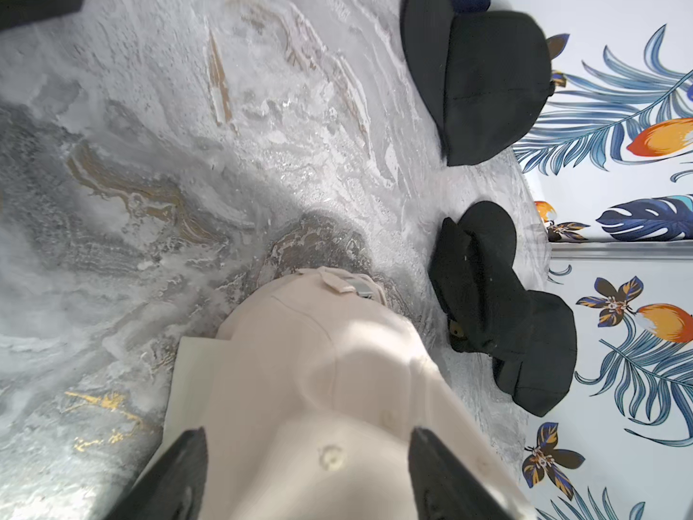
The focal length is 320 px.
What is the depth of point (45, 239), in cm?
14.5
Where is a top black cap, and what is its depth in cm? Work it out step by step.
Location: (477, 59)
Opposite edges: (418, 89), (545, 39)
Apparent span = √((545 − 418)² + (89 − 39)²) = 136 px
Physical span ≈ 15.6 cm
Distance from the camera = focal length × physical span / apparent span = 320 × 15.6 / 136 = 36.7 cm
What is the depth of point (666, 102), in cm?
45.3
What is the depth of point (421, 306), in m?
0.371
